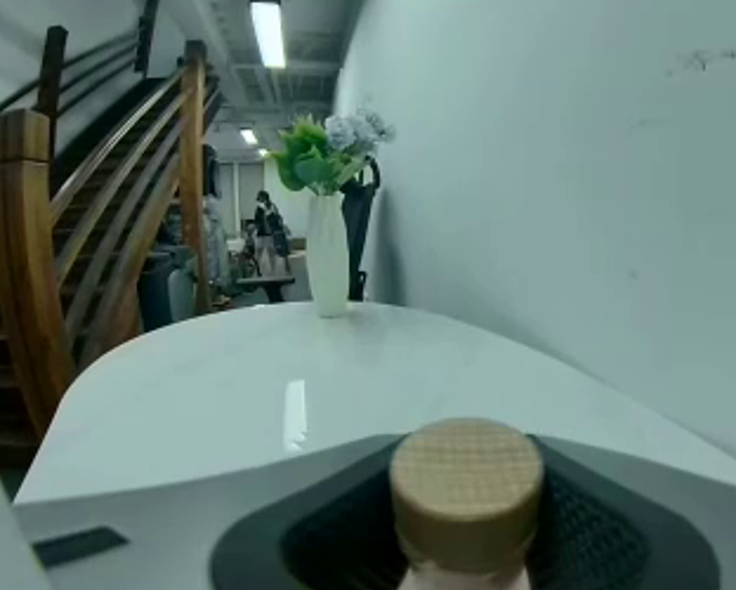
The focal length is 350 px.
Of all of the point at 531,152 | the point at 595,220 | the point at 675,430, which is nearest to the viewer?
the point at 675,430

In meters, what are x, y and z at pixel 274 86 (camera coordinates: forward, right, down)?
(3.919, -1.203, -2.387)

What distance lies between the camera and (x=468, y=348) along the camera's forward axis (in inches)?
18.66

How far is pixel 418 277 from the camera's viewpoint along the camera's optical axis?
101.8 cm

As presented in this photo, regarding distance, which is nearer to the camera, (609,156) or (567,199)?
(609,156)

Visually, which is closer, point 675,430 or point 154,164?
point 675,430

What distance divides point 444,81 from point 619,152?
1.791ft

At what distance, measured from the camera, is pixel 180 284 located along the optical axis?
2628mm

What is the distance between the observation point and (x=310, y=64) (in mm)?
3505

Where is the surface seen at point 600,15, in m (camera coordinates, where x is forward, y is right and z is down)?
(0.253, 0.222, -0.298)

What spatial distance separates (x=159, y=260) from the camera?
250.0 centimetres

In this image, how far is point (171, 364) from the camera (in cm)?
49.5

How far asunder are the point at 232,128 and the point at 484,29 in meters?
4.479

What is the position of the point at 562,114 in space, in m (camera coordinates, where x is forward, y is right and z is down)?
(0.343, 0.218, -0.216)

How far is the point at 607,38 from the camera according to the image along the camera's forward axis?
0.253m

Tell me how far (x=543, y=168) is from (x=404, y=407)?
0.331 metres

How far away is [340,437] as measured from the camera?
312mm

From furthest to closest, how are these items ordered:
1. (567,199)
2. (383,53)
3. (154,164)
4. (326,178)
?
(154,164) → (383,53) → (326,178) → (567,199)

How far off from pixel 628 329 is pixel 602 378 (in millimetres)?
73

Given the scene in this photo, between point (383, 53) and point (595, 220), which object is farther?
point (383, 53)

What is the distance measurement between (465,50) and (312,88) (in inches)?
158.10

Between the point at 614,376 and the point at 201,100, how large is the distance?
3.782 meters

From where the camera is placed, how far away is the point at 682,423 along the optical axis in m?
0.222
